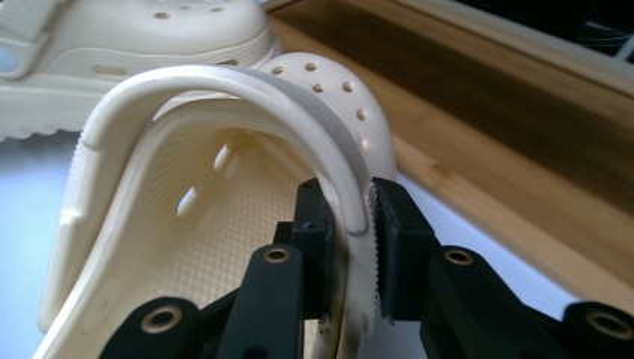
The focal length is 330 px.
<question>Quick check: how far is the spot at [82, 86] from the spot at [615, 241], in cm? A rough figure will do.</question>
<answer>~34 cm</answer>
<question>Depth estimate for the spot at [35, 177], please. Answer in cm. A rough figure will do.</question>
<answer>I'd say 25 cm.</answer>
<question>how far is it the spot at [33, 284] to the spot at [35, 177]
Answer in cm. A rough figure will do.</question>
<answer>About 10 cm.</answer>
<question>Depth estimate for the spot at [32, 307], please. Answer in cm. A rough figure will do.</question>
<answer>Around 18 cm.</answer>
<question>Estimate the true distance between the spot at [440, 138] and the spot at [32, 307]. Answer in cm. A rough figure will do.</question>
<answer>Somewhere around 29 cm.</answer>
